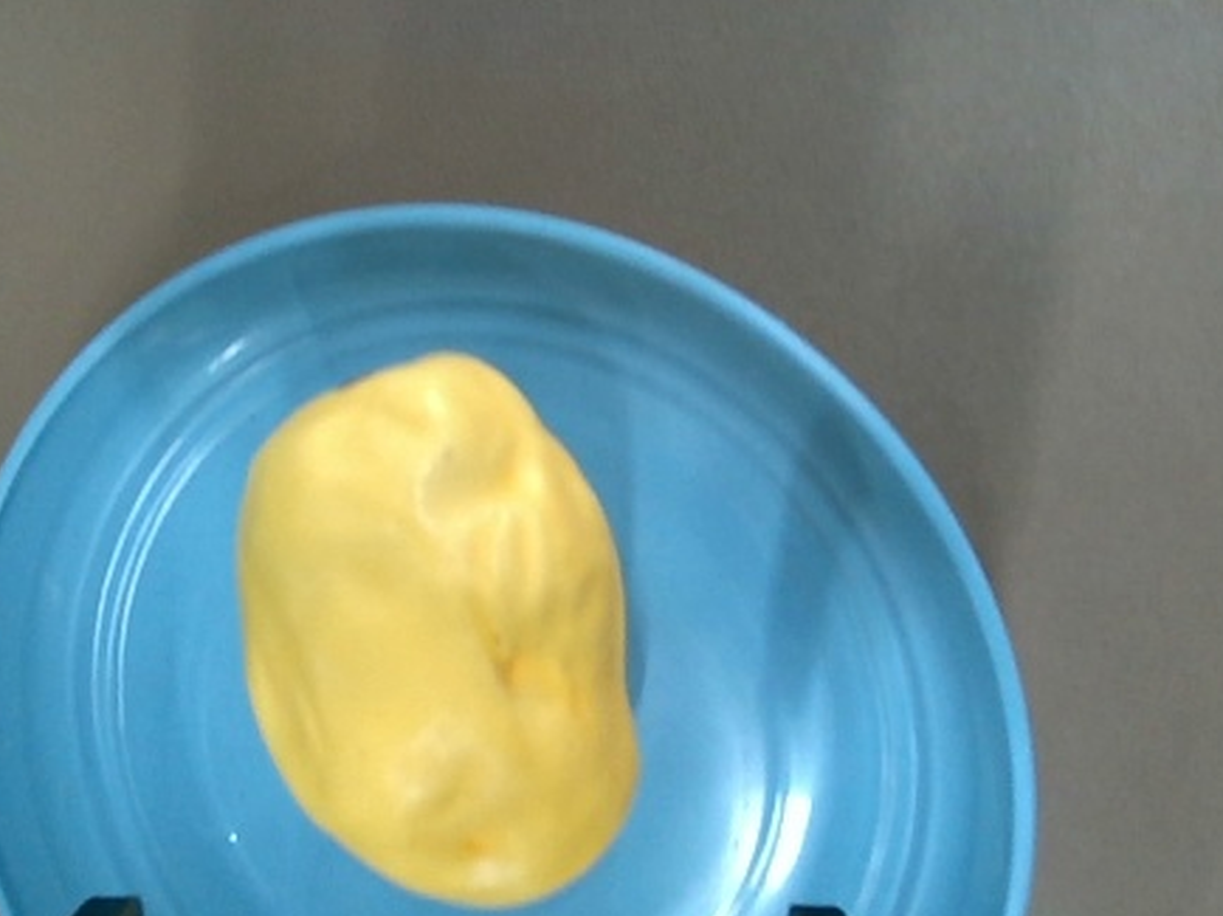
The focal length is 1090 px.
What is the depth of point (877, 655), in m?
0.182
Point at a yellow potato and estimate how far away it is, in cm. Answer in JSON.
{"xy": [432, 582], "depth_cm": 15.6}
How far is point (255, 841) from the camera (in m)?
0.221
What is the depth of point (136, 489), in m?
0.210
